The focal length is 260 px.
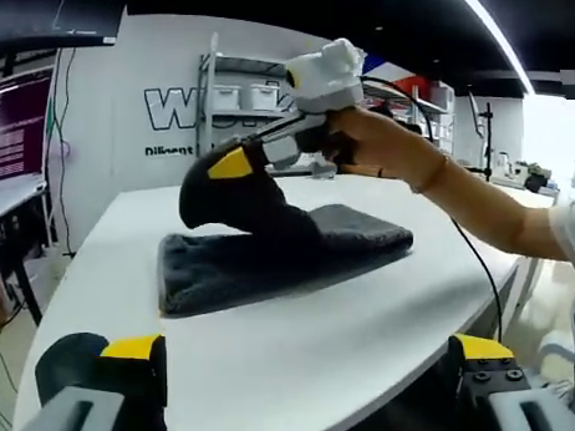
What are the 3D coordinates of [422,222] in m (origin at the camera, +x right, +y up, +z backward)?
(0.319, -0.016, -0.566)

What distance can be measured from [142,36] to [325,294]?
3.17 meters

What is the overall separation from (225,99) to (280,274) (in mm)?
2287

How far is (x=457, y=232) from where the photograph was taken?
488 millimetres

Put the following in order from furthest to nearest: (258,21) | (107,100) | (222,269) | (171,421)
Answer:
(258,21) → (107,100) → (222,269) → (171,421)

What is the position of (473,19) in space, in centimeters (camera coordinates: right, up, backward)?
(238.0, 269.5, -209.0)

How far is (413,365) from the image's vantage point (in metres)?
0.17

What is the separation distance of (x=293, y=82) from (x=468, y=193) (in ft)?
0.78

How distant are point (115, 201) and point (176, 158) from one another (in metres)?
1.89

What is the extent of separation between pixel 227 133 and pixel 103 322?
281.4 centimetres

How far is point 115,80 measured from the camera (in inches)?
79.81

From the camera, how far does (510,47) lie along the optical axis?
6.213ft

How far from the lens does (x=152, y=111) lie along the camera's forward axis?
235.2cm

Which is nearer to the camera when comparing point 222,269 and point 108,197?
point 222,269

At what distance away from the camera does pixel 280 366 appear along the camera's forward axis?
0.595 feet

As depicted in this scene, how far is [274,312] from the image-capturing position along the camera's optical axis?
0.839ft

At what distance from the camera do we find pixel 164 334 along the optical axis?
21.0 centimetres

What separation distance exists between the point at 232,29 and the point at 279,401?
3403mm

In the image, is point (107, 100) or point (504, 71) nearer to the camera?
point (107, 100)

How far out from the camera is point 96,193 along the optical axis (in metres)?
2.09

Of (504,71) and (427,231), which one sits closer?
(427,231)

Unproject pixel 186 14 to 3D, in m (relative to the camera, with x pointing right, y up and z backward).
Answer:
(-1.262, 2.313, -2.222)

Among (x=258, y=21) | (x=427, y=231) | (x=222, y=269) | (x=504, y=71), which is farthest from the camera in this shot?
(x=504, y=71)
